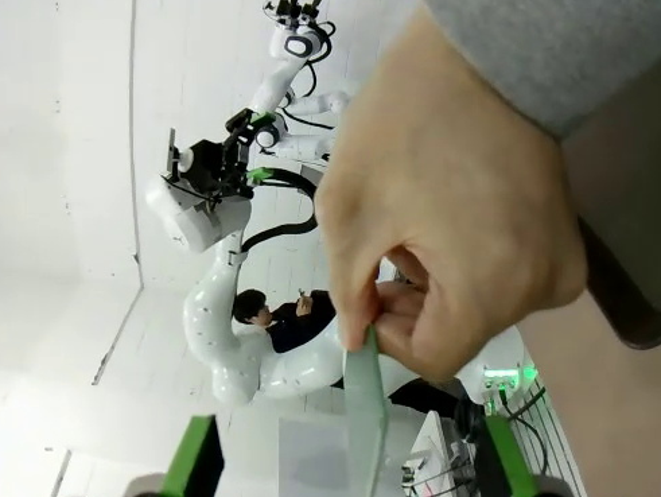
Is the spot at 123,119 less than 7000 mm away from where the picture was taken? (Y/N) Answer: Y.
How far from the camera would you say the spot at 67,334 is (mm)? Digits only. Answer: 3218
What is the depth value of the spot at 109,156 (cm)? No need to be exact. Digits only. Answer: 322
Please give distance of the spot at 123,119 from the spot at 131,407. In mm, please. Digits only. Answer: 1947
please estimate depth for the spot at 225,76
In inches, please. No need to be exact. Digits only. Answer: 118
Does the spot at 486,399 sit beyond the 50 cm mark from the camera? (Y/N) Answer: Y.
